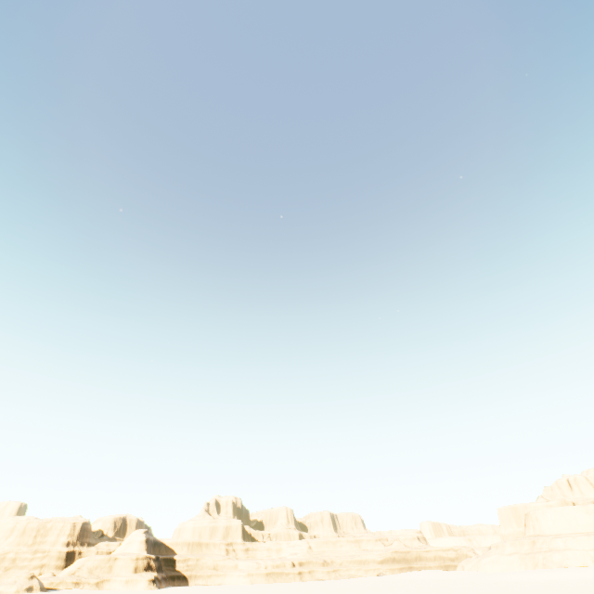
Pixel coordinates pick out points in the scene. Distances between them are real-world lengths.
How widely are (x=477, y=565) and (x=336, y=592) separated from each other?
150 ft

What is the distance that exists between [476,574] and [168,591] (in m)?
55.8

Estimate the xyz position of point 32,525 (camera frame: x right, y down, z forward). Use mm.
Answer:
(-62899, 54307, 70500)

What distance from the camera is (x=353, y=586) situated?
46.5 meters

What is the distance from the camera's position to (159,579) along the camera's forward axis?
57.8 m

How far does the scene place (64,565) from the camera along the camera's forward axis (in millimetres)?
66875

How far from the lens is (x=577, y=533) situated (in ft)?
183

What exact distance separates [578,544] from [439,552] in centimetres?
3084

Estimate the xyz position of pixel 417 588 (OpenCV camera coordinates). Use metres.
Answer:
(14.85, 36.06, 36.69)

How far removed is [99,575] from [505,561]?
75.8 metres

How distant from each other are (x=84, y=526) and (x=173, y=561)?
1024 inches

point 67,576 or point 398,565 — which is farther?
point 398,565

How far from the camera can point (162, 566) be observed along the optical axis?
66.9m

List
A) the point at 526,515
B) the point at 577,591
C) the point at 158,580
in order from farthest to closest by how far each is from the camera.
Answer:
the point at 526,515 > the point at 158,580 > the point at 577,591

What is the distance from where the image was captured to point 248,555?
260 feet

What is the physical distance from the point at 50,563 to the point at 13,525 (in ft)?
54.2

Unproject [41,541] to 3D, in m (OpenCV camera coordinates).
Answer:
(-59.35, 56.77, 68.94)

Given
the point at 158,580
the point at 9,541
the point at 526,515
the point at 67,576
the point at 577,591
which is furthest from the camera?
the point at 9,541

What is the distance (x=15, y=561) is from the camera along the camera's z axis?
212 ft

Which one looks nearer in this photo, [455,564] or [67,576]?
[67,576]

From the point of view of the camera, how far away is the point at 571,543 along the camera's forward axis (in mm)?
52906

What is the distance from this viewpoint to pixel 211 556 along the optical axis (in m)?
73.0
